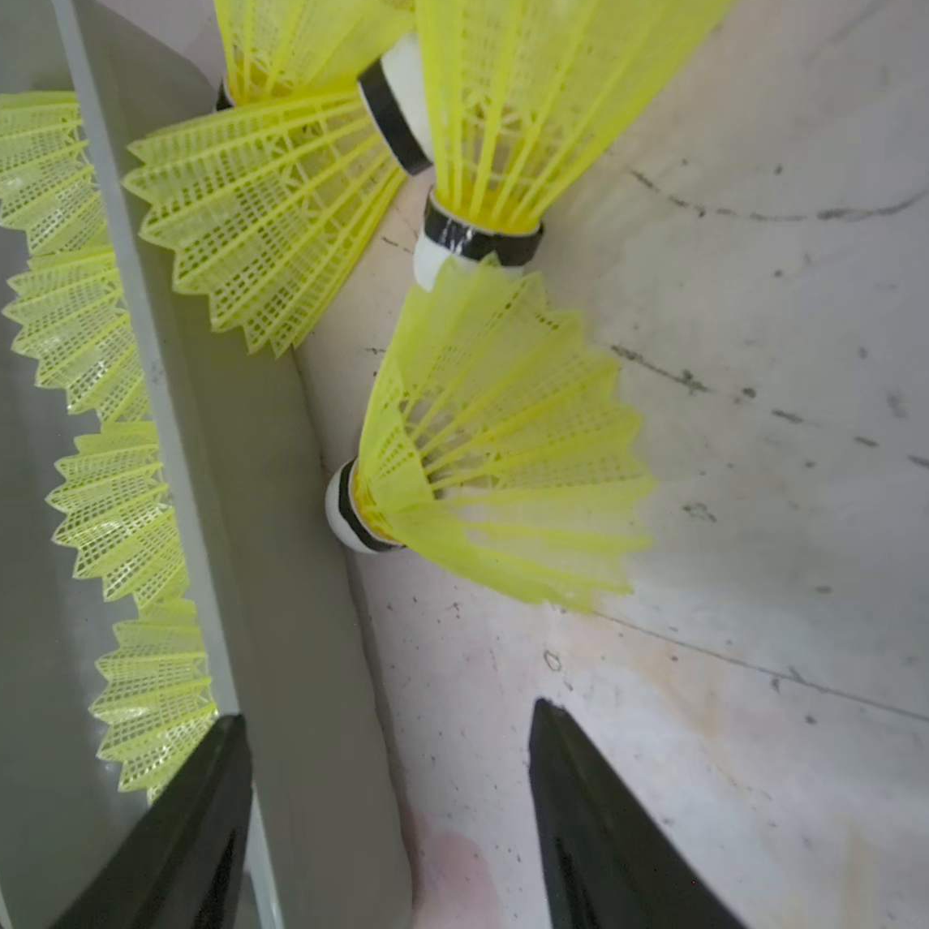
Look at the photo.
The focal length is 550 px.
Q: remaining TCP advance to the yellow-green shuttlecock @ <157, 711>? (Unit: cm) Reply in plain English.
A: Still 5.1 centimetres.
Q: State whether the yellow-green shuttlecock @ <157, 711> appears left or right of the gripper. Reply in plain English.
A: I'm going with left.
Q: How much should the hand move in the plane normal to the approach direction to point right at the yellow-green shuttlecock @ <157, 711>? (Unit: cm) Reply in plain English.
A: It's 7.1 centimetres left and 5.9 centimetres down.
